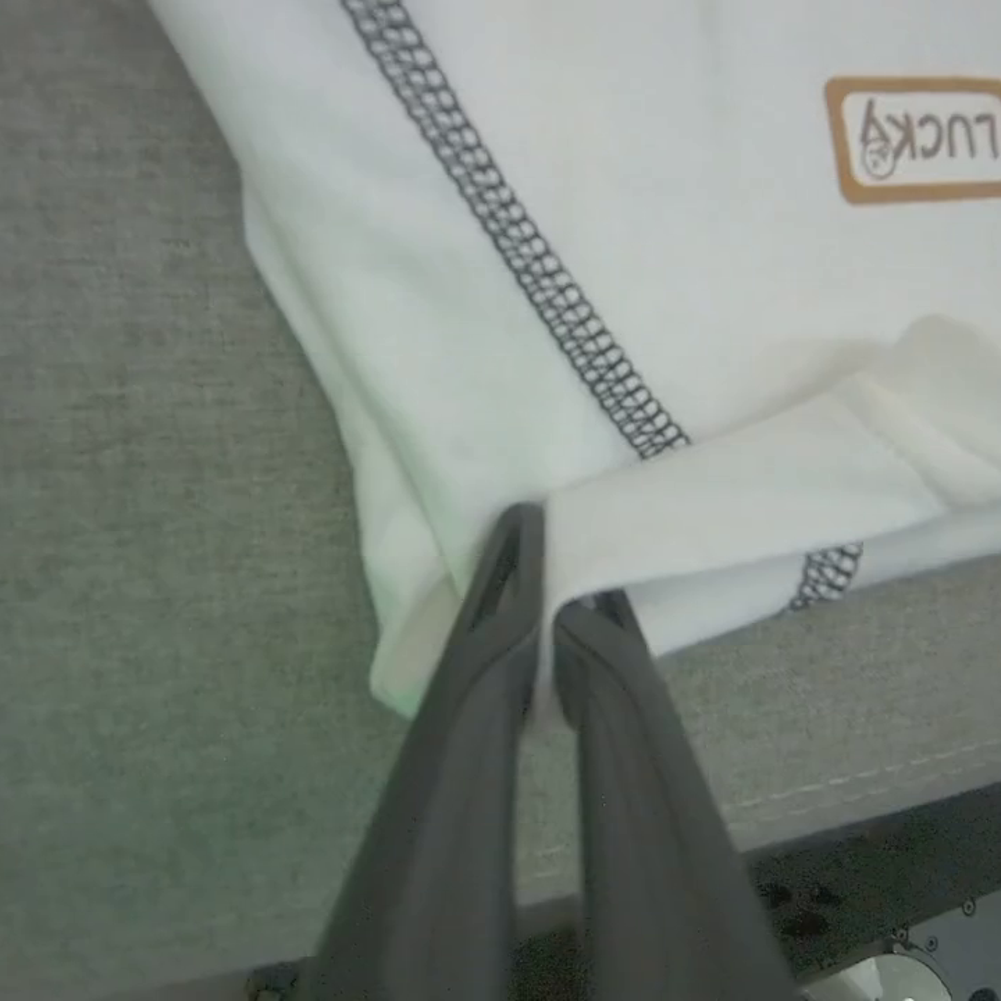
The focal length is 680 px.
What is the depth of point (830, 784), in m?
0.126
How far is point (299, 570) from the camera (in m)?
0.101
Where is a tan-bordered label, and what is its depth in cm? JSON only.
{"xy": [925, 138], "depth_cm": 13.4}
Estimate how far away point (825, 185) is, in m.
0.131
